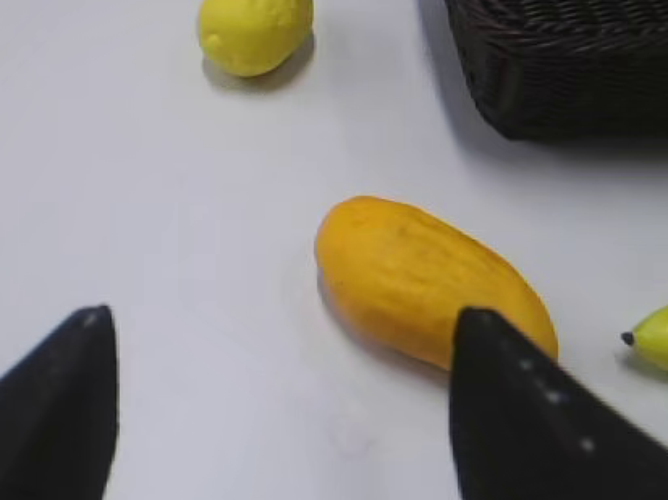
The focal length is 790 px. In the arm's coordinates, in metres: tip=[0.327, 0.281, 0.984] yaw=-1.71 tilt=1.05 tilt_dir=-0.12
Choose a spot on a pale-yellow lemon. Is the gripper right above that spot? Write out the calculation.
Pale-yellow lemon: pixel (254, 15)
Going straight down, the gripper lands: below the image
Gap right in the image ~ -0.017 m
Gap up in the image ~ 0.286 m
Image right, in the arm's axes = (cos(yaw), sin(yaw)) = (cos(-1.71), sin(-1.71)) = (-0.139, -0.990)
Image up, in the arm's axes = (-sin(yaw), cos(yaw)) = (0.990, -0.139)
Move = gap right * image right + gap up * image up = -0.017 * (-0.139, -0.990) + 0.286 * (0.990, -0.139) = (0.286, -0.023) m
Goal = tip + move = (0.327, 0.281) + (0.286, -0.023) = (0.613, 0.258) m
Distance to move = sqrt(0.286**2 + (-0.023)**2) = 0.287 m
Lined up (within 0.02 m)? 0.287 >= 0.02, so no
